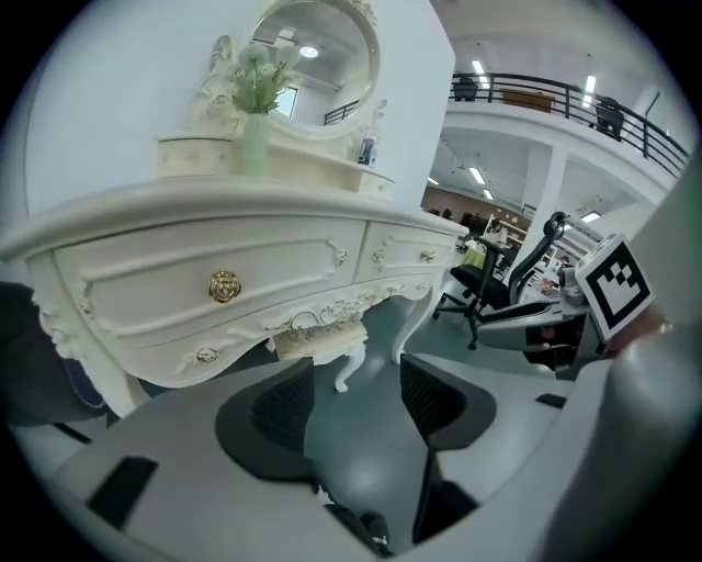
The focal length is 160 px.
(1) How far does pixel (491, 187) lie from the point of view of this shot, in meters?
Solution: 3.837
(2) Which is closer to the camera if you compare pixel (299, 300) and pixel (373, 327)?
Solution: pixel (299, 300)
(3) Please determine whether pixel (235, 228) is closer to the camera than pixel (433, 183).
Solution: Yes
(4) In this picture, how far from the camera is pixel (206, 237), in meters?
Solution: 0.110
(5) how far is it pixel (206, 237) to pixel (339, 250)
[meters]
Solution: 0.164
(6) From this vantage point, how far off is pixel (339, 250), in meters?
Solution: 0.238
